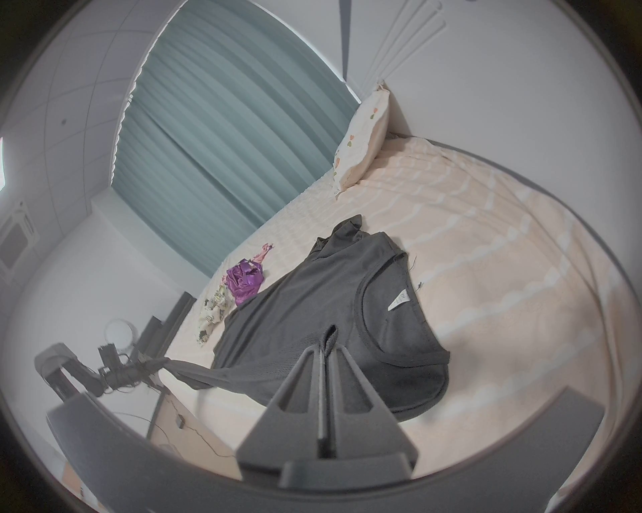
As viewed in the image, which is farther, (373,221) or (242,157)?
(242,157)

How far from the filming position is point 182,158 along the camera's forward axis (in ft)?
4.67

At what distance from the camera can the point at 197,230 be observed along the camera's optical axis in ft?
6.75

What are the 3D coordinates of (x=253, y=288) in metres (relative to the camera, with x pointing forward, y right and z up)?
(0.564, -0.227, -0.109)

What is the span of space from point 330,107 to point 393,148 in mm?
1043

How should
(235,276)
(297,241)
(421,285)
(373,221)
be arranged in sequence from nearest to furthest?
1. (421,285)
2. (373,221)
3. (297,241)
4. (235,276)

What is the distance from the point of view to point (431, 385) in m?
0.12

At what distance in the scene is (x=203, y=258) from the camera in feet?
7.87

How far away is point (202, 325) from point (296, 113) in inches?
64.67

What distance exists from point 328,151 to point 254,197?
89.8 centimetres

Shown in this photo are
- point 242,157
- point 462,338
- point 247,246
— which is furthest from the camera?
point 242,157

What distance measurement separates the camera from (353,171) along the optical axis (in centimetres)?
57.8

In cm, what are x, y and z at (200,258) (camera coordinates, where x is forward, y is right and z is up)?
(240.5, -189.7, -2.5)

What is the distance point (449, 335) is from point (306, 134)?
1672 millimetres

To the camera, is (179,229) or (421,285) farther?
(179,229)

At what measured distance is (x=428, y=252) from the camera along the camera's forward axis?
230 millimetres

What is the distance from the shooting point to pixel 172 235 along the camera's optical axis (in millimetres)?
2149

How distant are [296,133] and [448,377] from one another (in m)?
1.73

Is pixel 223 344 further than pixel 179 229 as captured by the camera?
No

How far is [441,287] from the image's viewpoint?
0.18m

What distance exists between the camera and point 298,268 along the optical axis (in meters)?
0.44

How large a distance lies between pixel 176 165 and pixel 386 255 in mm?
2359

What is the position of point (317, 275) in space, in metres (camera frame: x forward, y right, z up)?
(0.374, -0.007, -0.041)
